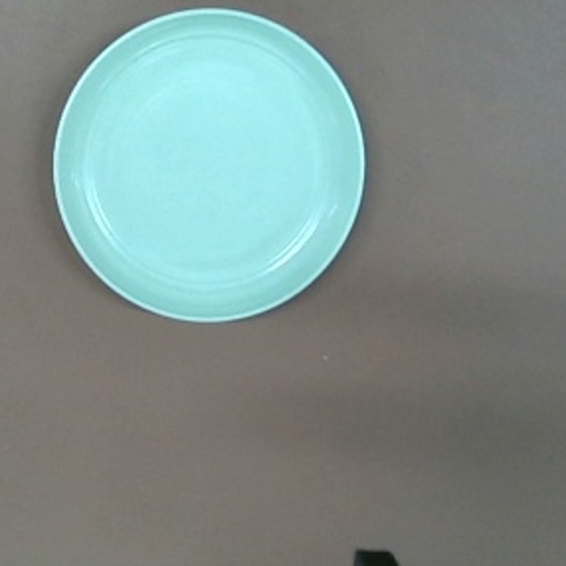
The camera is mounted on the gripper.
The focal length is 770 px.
Question: Judging by the image, how wide do you think the blue plate seen at x=208, y=157 is?
Answer: Approximately 199 mm

